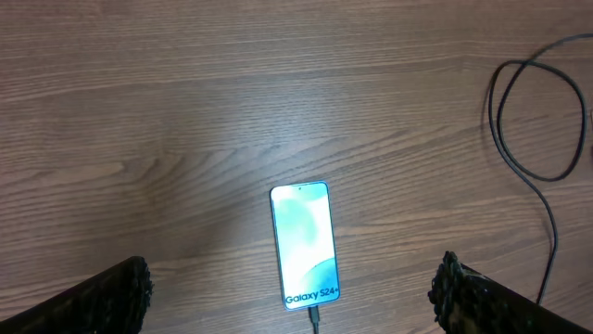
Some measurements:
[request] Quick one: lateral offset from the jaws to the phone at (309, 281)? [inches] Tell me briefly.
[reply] Roughly 0.7 inches right.
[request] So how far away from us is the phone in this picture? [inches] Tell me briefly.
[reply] Looks like 15.3 inches.
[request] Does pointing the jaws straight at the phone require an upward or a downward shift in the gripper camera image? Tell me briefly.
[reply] Direction: down.
